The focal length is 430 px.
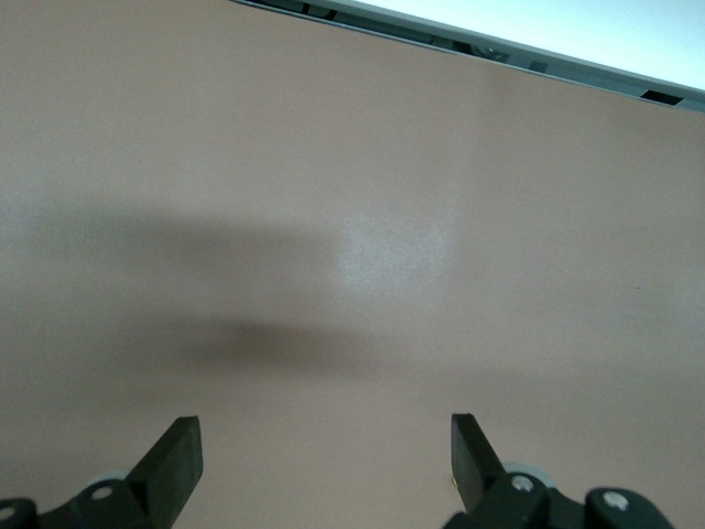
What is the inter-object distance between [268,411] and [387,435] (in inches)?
3.51

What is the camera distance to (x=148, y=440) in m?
0.293

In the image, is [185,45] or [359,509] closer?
[185,45]

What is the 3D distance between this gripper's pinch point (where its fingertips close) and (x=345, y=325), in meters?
0.146

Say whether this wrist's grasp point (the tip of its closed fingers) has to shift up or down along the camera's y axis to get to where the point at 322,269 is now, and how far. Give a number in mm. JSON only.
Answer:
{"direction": "up", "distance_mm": 57}

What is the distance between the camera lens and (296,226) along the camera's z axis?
0.991 feet

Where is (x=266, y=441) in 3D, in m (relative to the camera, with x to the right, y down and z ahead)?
(-0.063, 0.125, 0.303)

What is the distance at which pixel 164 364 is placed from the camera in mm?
293

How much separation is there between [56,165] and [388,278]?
237mm

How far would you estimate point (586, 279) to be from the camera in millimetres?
331

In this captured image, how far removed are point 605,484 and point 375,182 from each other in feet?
0.987

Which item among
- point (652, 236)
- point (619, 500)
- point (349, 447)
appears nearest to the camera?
point (619, 500)

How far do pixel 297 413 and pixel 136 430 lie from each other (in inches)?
4.38

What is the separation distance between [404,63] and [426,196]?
0.098 meters

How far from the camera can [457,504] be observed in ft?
1.058

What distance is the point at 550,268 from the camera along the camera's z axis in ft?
1.072

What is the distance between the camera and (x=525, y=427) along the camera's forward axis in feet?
1.075

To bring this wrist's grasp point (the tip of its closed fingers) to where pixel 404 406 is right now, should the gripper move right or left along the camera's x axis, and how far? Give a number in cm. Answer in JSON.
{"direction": "right", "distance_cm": 4.8}

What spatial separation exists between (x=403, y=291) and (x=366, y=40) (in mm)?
184

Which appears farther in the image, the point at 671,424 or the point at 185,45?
the point at 671,424

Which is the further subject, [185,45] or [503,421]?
[503,421]

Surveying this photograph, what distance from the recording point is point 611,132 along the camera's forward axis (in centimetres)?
33.0

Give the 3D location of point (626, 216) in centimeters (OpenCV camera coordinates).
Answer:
(21.4, -3.9, 33.4)

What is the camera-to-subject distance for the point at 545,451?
1.084ft

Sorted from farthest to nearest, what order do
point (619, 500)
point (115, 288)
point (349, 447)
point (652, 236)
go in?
point (652, 236) > point (349, 447) > point (115, 288) > point (619, 500)

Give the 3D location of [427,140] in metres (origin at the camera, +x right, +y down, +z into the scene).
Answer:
(0.054, -0.092, 0.312)

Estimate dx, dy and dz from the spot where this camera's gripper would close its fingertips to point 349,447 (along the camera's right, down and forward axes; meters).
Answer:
(0.007, 0.073, 0.147)
